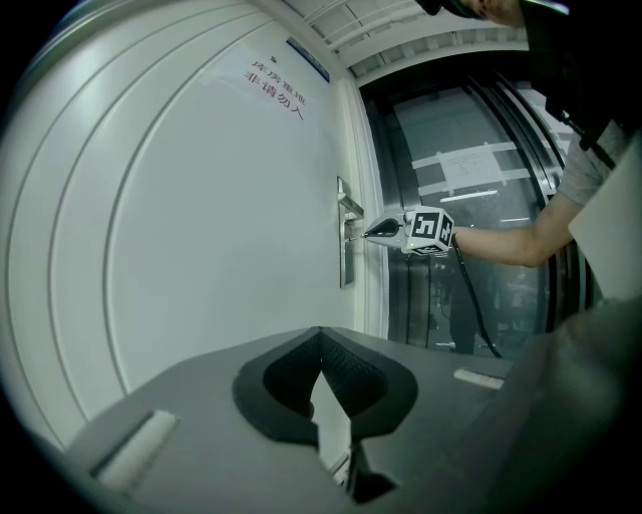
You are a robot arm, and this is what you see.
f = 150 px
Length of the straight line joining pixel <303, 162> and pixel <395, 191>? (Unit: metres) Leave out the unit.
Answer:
0.612
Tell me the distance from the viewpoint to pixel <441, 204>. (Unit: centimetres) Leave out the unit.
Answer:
62.3
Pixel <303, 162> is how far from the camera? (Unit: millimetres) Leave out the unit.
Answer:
311
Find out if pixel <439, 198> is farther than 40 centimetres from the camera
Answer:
yes
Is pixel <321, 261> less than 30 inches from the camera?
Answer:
yes
